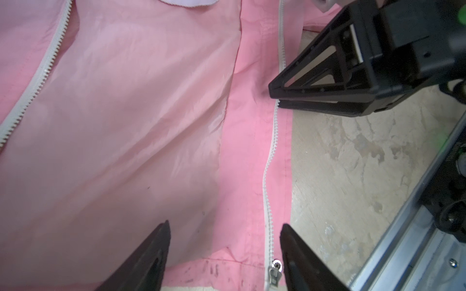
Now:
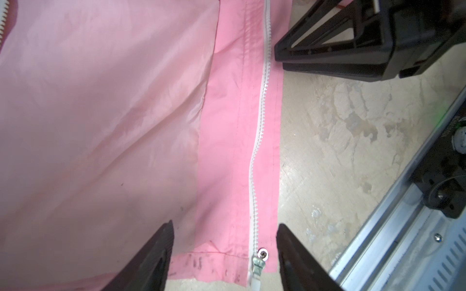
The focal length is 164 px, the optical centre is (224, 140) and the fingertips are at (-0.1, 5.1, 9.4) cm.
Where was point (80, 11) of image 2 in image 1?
[127, 36]
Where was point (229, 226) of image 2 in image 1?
[245, 234]
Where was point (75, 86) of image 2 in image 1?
[113, 96]
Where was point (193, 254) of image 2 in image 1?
[210, 260]
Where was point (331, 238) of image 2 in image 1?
[345, 258]
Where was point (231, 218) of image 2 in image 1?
[247, 225]
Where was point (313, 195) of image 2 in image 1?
[326, 212]
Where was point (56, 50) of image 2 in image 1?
[104, 66]
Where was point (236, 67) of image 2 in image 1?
[254, 85]
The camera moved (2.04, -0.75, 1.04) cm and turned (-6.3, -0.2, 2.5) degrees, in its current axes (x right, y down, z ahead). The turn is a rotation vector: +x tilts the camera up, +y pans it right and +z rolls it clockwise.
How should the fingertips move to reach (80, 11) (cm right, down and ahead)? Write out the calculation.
Match in image 1: (127, 36)
Lens distortion: small
Without the rotation = (127, 36) rotated by (6.3, 0.2, -2.5) degrees = (115, 14)
Shift in x = 115 - 80 = 35 px
Pixels from centre = 115 - 224 = -109 px
Depth = (focal length * move right - pixels from centre * move ahead) / shift = (164 * 2.04 - (-109) * 1.04) / 35 = (334.56 - (-113.36)) / 35 = 447.92 / 35 = 12.8 cm
Right of the camera ~ -11.3 cm
Down from the camera ~ -9.5 cm
From the fingertips = (right, down, depth) - fingertips = (-11.3, -9.5, 12.8) - (-0.1, 5.1, 9.4) = (-11.2, -14.6, 3.4) cm
Between the fingers? no
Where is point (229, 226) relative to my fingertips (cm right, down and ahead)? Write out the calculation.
Match in image 1: (245, 234)
Lens distortion: small
Without the rotation = (245, 234) rotated by (6.3, 0.2, -2.5) degrees = (248, 210)
Shift in x = 248 - 229 = 19 px
Pixels from centre = 248 - 224 = 24 px
Depth = (focal length * move right - pixels from centre * move ahead) / shift = (164 * 2.04 - 24 * 1.04) / 19 = (334.56 - 24.96) / 19 = 309.6 / 19 = 16.3 cm
Right of the camera ~ 0.5 cm
Down from the camera ~ 8.0 cm
From the fingertips = (right, down, depth) - fingertips = (0.5, 8.0, 16.3) - (-0.1, 5.1, 9.4) = (0.6, 2.9, 6.9) cm
Between the fingers? no
